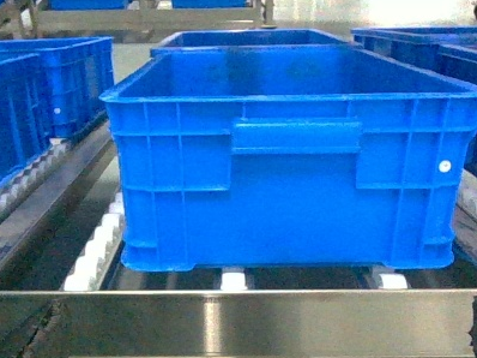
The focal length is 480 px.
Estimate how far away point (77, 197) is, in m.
0.678
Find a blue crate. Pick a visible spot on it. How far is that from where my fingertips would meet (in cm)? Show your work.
Where the fingertips would meet: at (259, 326), depth: about 10.1 cm
Blue crate: at (309, 154), depth: about 39.8 cm
Ahead = object depth - fingertip depth = 39.8 - 10.1 = 29.7 cm
Right of the fingertips: about 6.8 cm
Down from the fingertips: about -7.6 cm
Distance = sqrt(ahead^2 + right^2 + down^2) = sqrt(29.7^2 + 6.8^2 + (-7.6)^2) = 31.4 cm
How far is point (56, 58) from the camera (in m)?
0.835
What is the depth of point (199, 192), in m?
0.415
